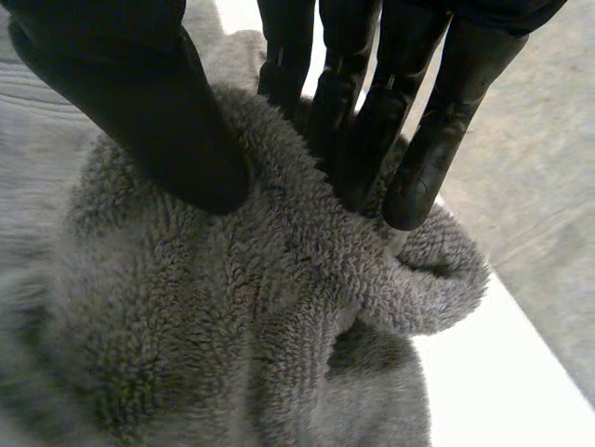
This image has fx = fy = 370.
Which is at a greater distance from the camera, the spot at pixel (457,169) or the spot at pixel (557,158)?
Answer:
I'd go with the spot at pixel (457,169).
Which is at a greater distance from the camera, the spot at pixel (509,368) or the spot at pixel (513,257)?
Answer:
I'd go with the spot at pixel (513,257).
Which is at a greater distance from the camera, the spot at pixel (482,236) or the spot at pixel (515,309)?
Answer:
I'd go with the spot at pixel (482,236).
